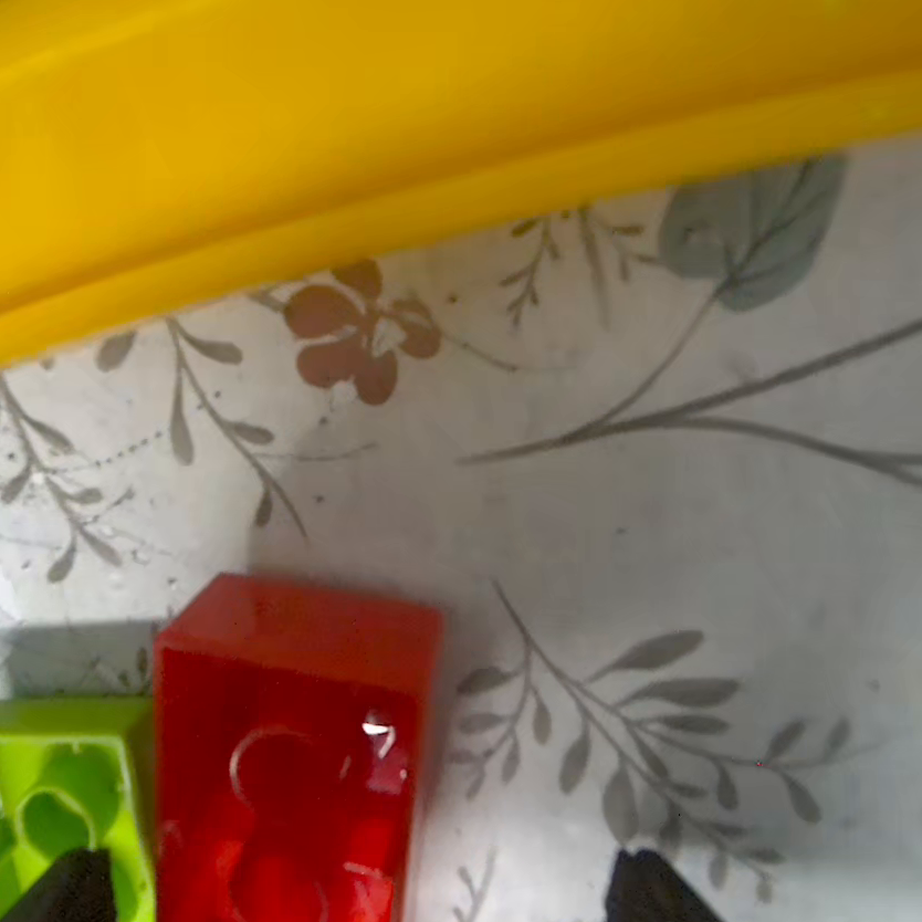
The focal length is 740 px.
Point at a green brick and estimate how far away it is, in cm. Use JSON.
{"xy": [39, 785], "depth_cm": 11.0}
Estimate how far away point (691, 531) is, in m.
0.093
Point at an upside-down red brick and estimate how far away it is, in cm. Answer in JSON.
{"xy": [280, 829], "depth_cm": 9.0}
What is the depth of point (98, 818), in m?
0.109
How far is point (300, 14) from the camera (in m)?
0.049
